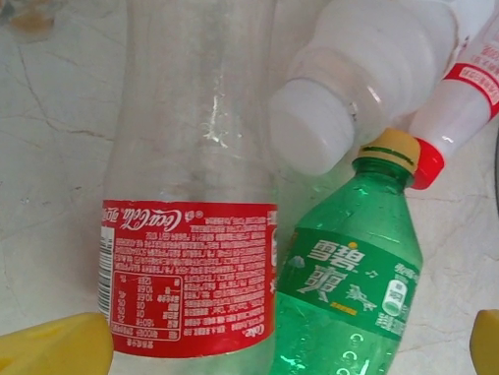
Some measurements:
Which way should the gripper drift, left or right, to bump into the white-labelled bottle at [389, 36]? Answer: right
From the camera's own point of view, is the white-labelled bottle at [389, 36] toward its right or left? Answer: right
